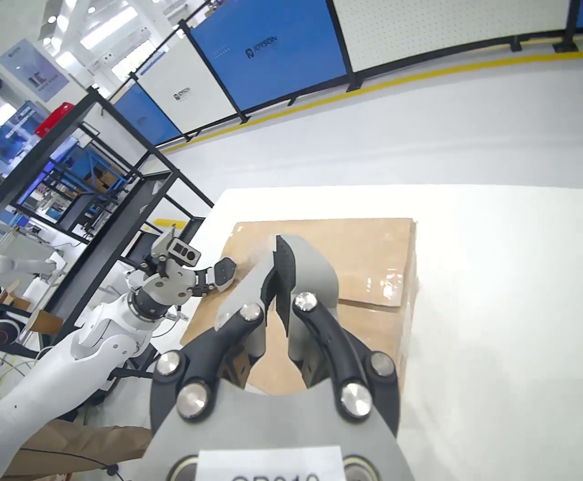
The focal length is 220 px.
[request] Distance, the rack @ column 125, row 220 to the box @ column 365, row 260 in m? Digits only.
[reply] 0.96
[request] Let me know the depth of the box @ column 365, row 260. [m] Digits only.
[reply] 0.27
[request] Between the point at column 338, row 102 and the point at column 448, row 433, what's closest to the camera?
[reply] point at column 448, row 433
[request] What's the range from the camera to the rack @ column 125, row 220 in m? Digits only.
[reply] 0.87
